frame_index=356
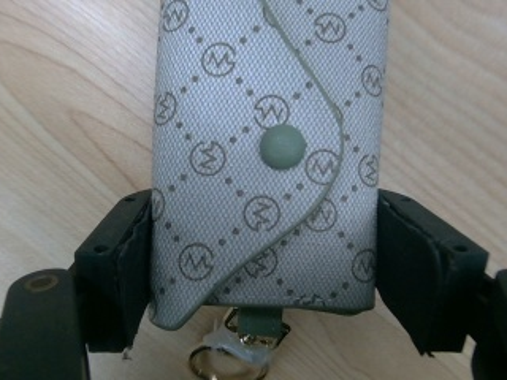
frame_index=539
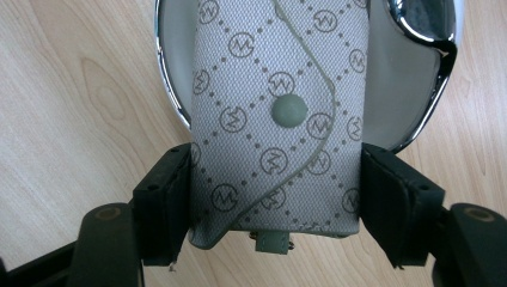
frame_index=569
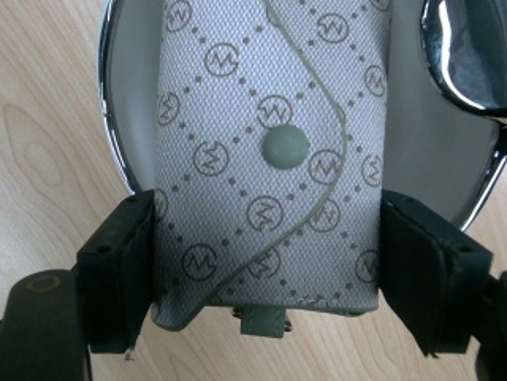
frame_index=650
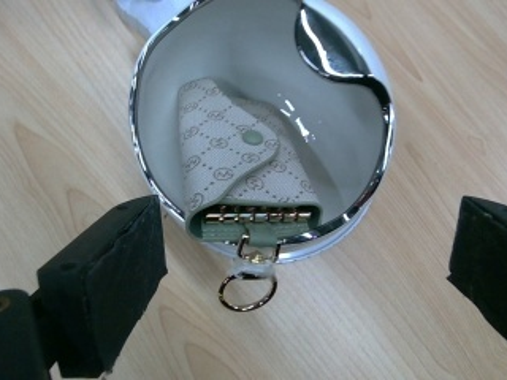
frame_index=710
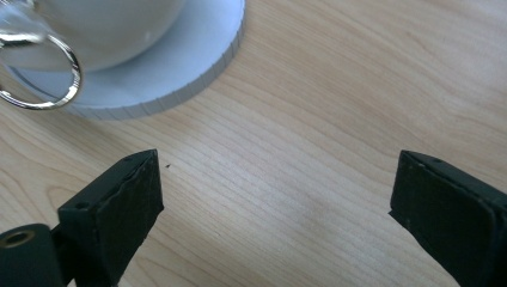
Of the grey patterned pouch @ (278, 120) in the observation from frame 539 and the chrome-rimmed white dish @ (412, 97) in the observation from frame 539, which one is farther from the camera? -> chrome-rimmed white dish
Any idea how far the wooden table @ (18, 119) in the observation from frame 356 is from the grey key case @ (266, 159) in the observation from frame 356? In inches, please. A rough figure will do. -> 4
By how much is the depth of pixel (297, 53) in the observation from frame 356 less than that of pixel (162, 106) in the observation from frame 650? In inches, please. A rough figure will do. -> 5
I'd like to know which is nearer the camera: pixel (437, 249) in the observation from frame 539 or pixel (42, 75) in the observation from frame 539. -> pixel (437, 249) in the observation from frame 539
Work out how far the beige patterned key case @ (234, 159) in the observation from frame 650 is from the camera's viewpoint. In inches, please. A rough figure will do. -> 6
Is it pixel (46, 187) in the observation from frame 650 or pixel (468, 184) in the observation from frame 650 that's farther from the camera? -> pixel (468, 184) in the observation from frame 650
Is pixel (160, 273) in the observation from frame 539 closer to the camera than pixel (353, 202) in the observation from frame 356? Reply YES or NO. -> NO.
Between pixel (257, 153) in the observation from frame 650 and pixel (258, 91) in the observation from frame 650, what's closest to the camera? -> pixel (257, 153) in the observation from frame 650
